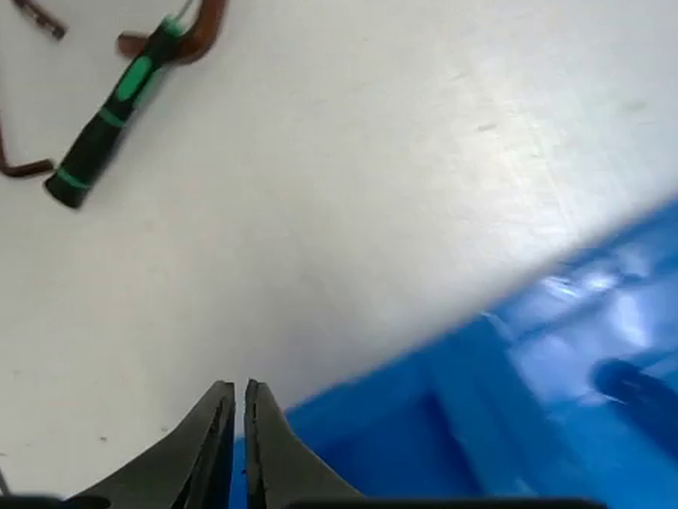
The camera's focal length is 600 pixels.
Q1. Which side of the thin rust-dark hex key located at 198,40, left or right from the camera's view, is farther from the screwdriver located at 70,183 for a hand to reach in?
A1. Right

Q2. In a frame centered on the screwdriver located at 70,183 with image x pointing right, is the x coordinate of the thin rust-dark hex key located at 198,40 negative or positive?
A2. Positive

